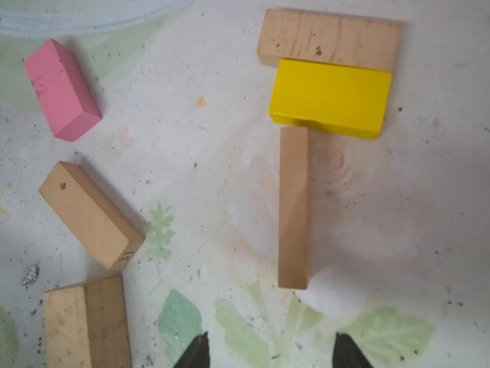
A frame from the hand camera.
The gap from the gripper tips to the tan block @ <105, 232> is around 13 cm.
